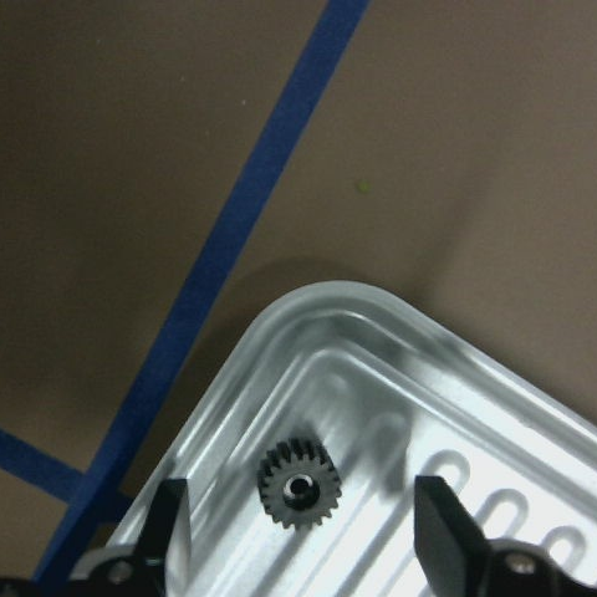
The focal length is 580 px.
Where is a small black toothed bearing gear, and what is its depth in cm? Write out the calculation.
Location: (297, 475)
Endpoints: (286, 442), (311, 526)
Size in pixels = sqrt((311 - 286)^2 + (526 - 442)^2) = 88 px
Actual size ≈ 2.4 cm
Depth = focal length * actual size / size in pixels = 580 * 2.4 / 88 = 15.8 cm
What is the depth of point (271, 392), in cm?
16.9
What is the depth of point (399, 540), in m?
0.172
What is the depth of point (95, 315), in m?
0.169
